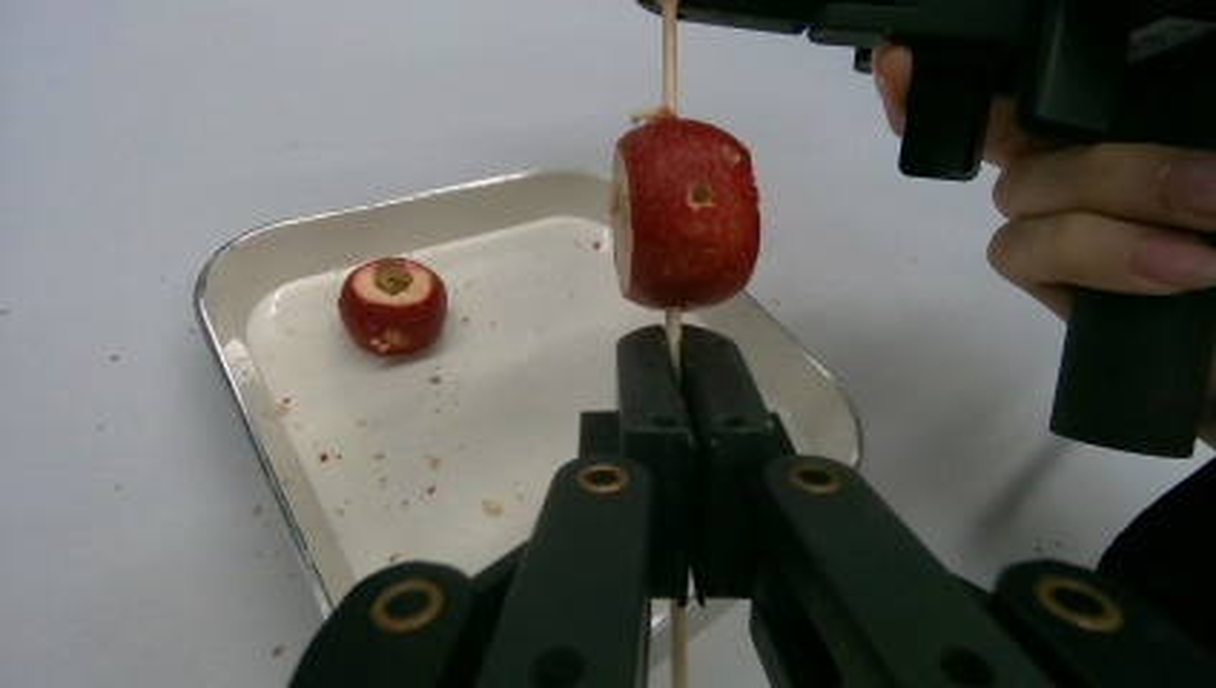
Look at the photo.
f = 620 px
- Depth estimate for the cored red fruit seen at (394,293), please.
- 173 millimetres
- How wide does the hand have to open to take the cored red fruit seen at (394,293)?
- 28 millimetres
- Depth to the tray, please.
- 162 millimetres
